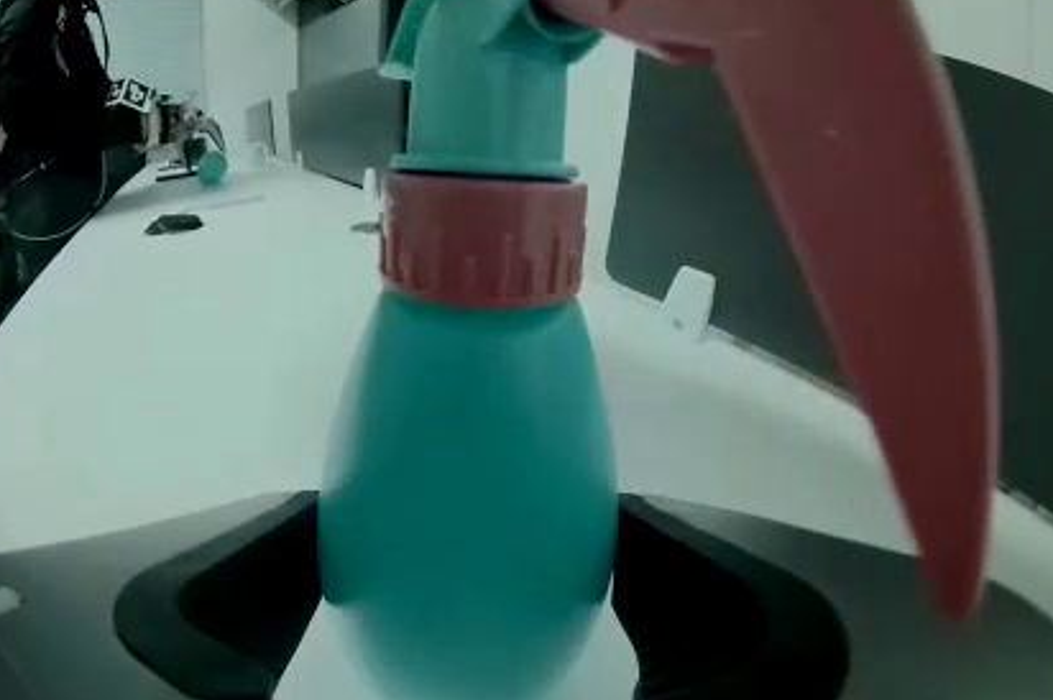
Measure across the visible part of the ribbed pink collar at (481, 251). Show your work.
Real size ≈ 2.2 cm
Opposite edges: (478, 306), (486, 176)
Size in the image = sqrt((486 - 478)^2 + (306 - 176)^2) = 130 px
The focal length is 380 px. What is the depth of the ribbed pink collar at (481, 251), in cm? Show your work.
Depth = focal length * real size / size in the image = 380 * 2.2 / 130 = 6.4 cm
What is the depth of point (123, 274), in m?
0.37
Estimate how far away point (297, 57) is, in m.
2.06
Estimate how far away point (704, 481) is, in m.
0.17
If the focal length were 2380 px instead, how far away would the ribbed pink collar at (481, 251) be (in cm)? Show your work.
Depth = focal length * real size / size in the image = 2380 * 2.2 / 130 = 40.3 cm
